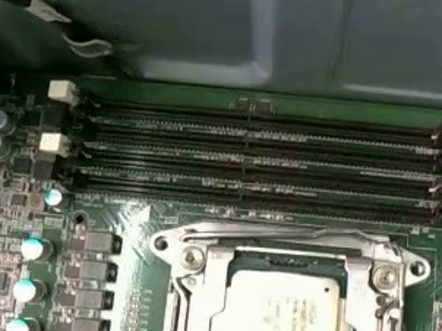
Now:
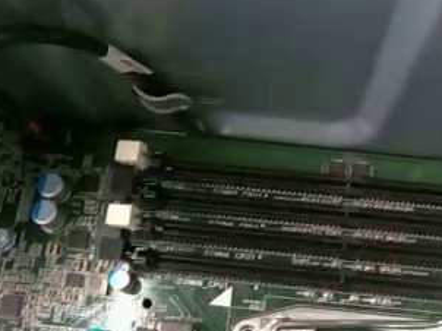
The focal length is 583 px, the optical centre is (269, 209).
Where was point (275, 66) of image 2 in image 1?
[172, 15]
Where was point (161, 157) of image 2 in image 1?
[89, 95]
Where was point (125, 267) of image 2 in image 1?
[60, 188]
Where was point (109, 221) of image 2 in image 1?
[41, 148]
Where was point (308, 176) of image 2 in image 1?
[216, 112]
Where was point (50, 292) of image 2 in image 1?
out of view
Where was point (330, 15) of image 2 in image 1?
out of view
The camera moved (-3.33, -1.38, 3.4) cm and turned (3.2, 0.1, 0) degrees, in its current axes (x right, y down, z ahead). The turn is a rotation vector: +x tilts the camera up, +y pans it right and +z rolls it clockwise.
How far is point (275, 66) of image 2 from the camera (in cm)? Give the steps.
In image 1: (172, 15)
Lens distortion: small
Corrected for the turn = (172, 15) rotated by (-3.2, -0.1, 0) degrees = (173, 50)
Shift in x = 173 − 275 = -102 px
Pixels from centre = 173 − 269 = -96 px
Depth = (focal length × move right − pixels from centre × move ahead) ÷ shift = (583 × (-3.33) − (-96) × 3.4) ÷ (-102) = (-1941.39 − (-326.4)) ÷ (-102) = -1614.99 ÷ (-102) = 15.8 cm
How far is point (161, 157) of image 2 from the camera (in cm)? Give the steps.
In image 1: (89, 95)
Lens distortion: small
Corrected for the turn = (89, 95) rotated by (-3.2, -0.1, 0) degrees = (90, 128)
Shift in x = 90 − 161 = -71 px
Pixels from centre = 90 − 269 = -179 px
Depth = (focal length × move right − pixels from centre × move ahead) ÷ shift = (583 × (-3.33) − (-179) × 3.4) ÷ (-71) = (-1941.39 − (-608.6)) ÷ (-71) = -1332.79 ÷ (-71) = 18.8 cm
